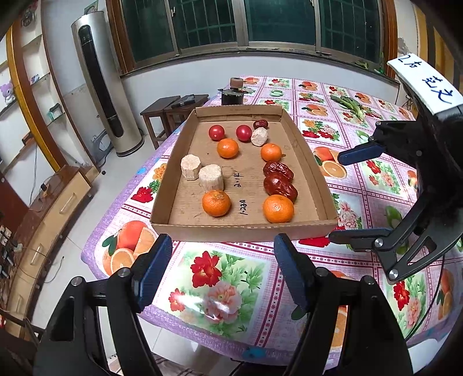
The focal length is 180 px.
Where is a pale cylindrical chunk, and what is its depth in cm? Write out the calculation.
Pixel: (190, 163)
Edges: (191, 154), (191, 180)
Size in the image = 180 - 154 = 26 px
Physical size: about 4.0 cm
Distance from the camera = focal length * physical size / size in the image = 180 * 4.0 / 26 = 27.7 cm
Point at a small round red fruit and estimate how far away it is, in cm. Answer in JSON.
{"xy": [216, 131], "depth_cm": 31.5}
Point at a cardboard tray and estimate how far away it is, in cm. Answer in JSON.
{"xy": [179, 216], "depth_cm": 22.6}
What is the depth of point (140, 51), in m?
1.356
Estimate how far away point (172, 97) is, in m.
1.542
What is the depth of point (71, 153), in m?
1.400
